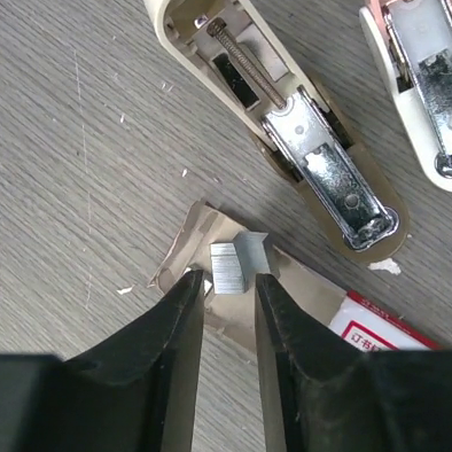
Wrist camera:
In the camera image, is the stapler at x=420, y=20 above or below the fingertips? Above
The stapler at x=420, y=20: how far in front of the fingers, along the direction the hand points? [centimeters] Roughly 4.6 centimeters
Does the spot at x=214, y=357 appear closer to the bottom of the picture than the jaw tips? Yes
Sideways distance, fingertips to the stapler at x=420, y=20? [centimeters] Right 5.5 centimeters
